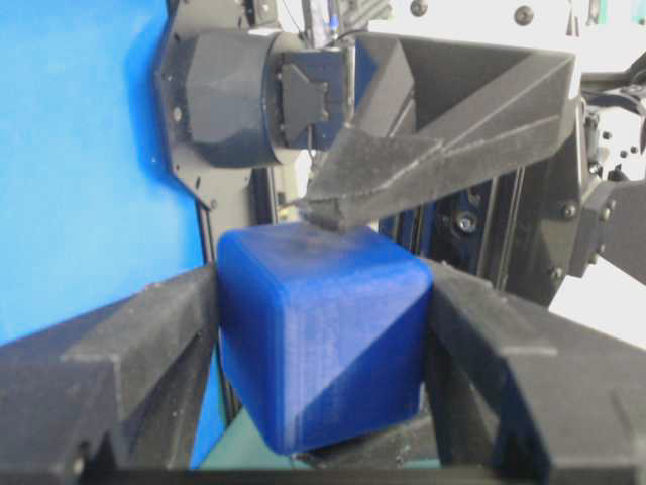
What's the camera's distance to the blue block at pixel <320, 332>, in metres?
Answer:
About 0.12 m
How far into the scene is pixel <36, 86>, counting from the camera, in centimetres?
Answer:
About 42 cm
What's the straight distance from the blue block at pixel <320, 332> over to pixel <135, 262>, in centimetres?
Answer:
About 45 cm
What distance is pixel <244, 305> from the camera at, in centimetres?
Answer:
About 13 cm
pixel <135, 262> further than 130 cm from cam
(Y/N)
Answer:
N
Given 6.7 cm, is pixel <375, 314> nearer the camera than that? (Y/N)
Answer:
N
